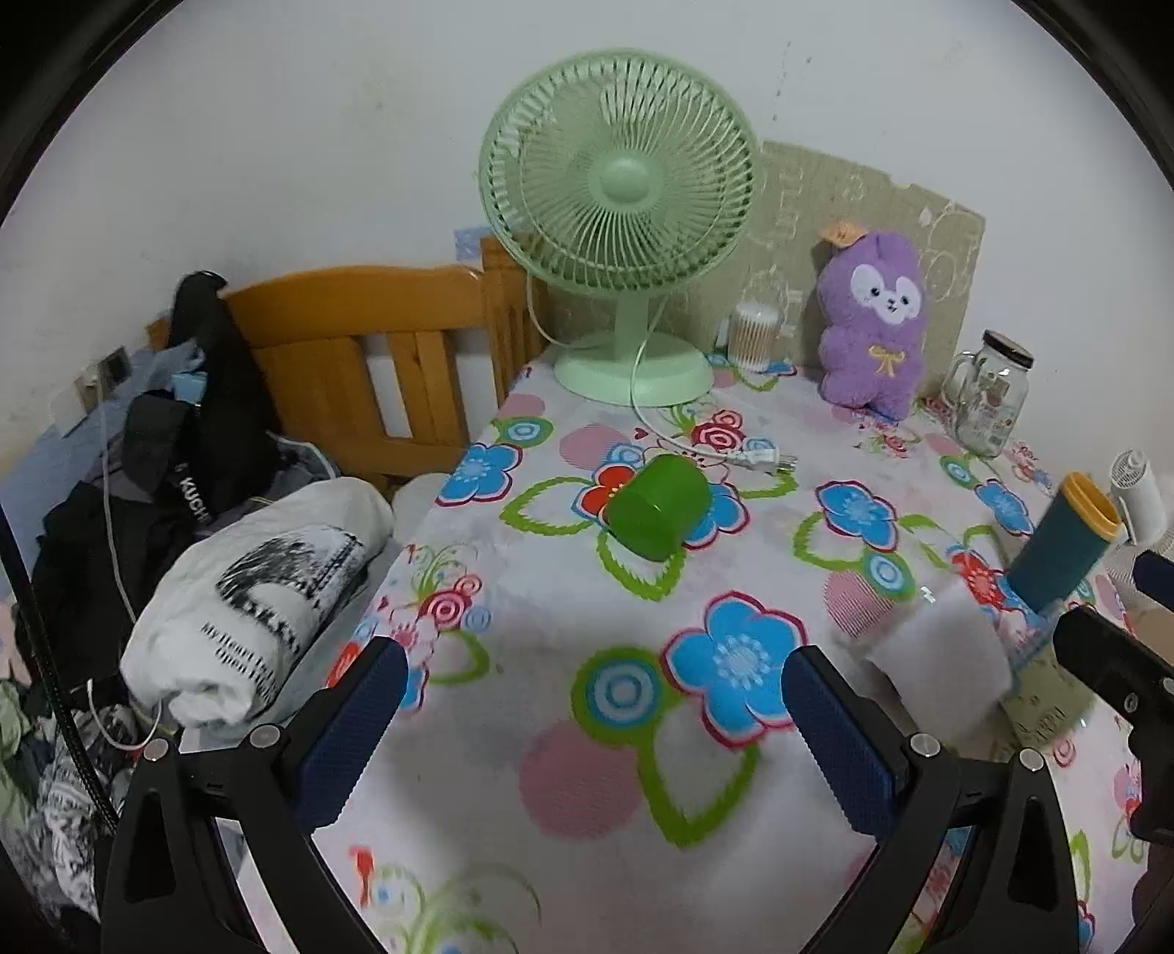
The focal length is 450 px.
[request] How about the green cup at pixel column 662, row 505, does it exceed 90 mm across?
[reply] No
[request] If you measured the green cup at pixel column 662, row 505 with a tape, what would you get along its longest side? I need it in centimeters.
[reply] I'd guess 6.7 cm.
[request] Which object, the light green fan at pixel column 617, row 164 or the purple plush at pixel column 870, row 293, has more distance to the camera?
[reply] The purple plush.
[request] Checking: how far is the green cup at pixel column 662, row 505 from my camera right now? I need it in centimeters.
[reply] Its depth is about 25.6 cm.
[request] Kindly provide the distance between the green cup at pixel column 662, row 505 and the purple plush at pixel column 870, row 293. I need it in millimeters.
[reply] About 364 mm apart.
